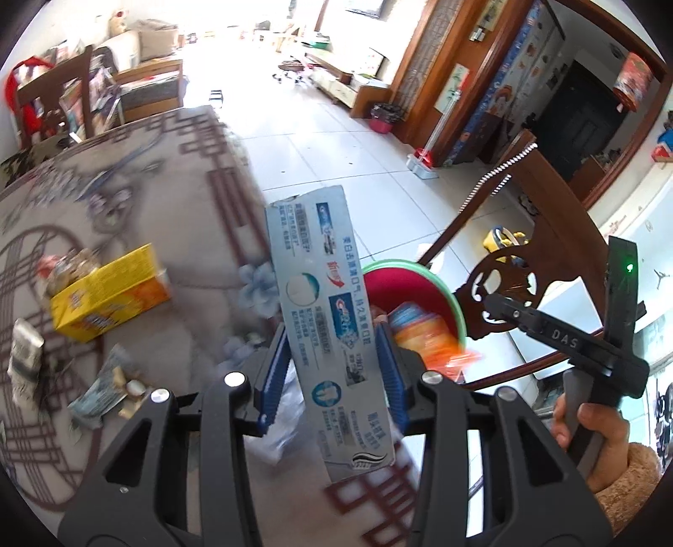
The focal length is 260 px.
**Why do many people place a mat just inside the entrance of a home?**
A mat collects dirt and moisture from shoes before they reach the floor.

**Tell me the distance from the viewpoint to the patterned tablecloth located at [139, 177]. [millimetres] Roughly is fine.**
309

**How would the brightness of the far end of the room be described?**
Very bright and overexposed

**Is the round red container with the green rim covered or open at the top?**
The container is open at the top.

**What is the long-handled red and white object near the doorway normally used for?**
Cleaning the floor

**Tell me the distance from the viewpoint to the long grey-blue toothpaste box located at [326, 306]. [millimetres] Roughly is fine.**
104

